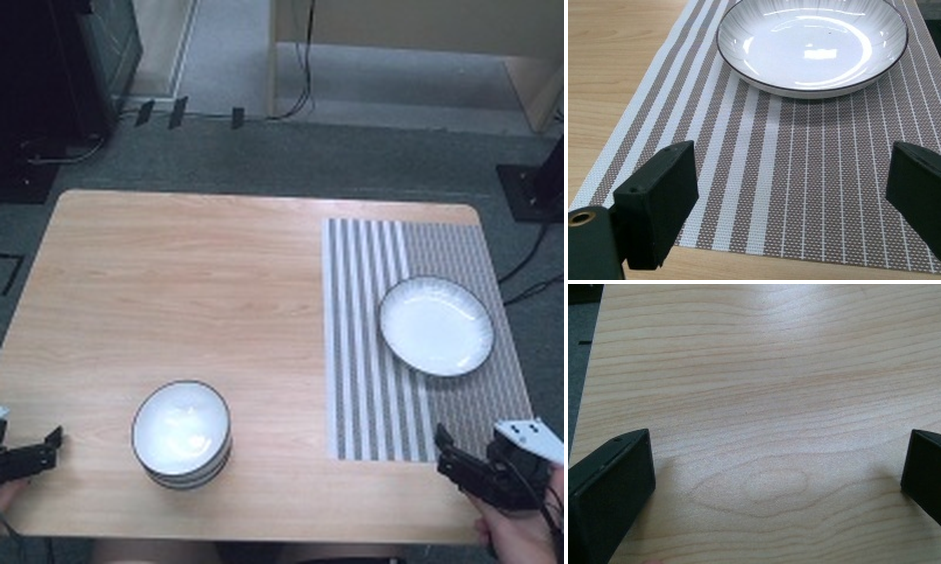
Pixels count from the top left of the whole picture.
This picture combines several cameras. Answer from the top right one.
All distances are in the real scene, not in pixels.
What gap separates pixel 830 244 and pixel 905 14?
28.6 centimetres

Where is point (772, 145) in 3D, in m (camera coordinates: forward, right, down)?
(0.208, 0.015, 0.004)

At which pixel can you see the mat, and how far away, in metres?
(799, 175), 0.189 metres

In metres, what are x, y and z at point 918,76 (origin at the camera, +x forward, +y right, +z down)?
(0.230, 0.156, -0.061)

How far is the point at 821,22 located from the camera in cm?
28.5

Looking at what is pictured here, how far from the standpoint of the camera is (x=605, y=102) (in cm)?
26.4

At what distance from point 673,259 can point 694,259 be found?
0.046ft

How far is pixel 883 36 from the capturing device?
247 millimetres

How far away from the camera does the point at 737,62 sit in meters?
0.25

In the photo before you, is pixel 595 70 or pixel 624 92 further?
pixel 595 70

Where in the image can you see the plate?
(812, 44)

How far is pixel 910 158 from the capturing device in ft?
0.25

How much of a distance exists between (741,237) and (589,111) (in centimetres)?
20.1

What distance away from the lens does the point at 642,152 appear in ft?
0.73

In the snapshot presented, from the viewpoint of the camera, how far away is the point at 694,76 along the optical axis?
270mm

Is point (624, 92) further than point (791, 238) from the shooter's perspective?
Yes

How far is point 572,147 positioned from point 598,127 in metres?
0.03

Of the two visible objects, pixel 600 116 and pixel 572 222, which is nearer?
pixel 572 222

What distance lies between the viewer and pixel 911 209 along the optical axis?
78mm
